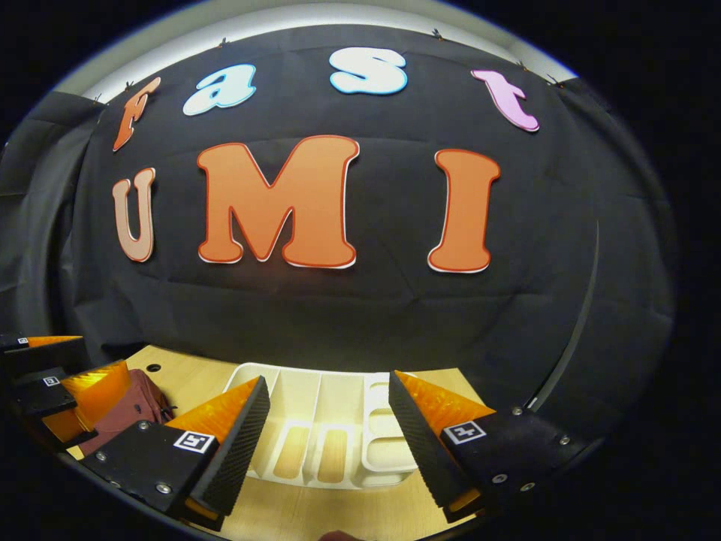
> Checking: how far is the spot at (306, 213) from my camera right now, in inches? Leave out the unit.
18.3
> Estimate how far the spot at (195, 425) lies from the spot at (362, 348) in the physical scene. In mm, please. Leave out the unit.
556
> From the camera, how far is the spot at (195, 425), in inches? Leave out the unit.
2.7
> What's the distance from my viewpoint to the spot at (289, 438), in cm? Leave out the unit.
36.3
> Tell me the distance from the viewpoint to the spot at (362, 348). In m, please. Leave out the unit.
0.599
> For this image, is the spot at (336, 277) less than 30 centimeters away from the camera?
no
